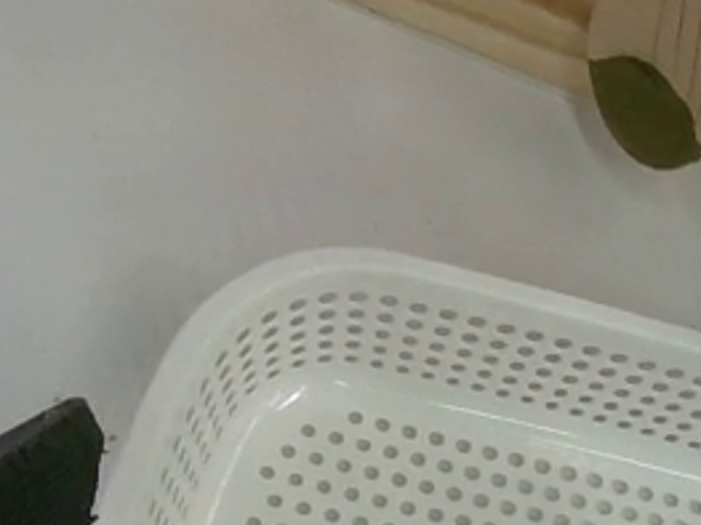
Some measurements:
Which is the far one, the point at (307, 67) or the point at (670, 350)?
The point at (307, 67).
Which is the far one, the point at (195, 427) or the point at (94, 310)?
The point at (94, 310).
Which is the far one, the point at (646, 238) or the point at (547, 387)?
The point at (646, 238).
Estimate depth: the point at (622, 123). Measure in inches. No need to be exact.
Approx. 18 in.
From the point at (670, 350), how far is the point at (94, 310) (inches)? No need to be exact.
Approx. 9 in.
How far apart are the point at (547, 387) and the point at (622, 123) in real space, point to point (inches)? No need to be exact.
Approx. 5 in.
